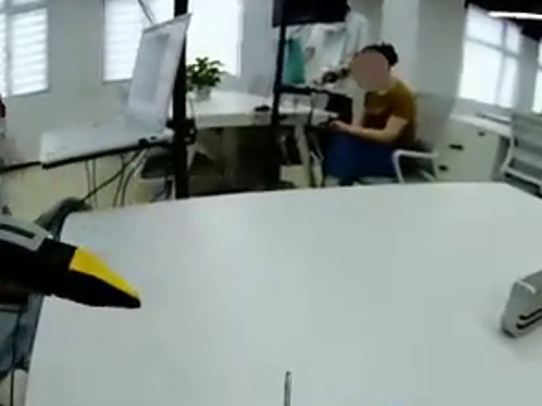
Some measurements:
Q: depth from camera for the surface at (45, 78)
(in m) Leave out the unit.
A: 3.595
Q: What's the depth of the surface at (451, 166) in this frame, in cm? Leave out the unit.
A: 321.8
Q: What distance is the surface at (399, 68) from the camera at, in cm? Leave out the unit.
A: 359.5
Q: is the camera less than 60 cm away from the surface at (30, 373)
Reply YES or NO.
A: YES.
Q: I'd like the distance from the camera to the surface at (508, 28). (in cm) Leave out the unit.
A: 462.4
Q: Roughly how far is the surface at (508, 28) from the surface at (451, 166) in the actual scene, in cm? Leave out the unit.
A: 334.4
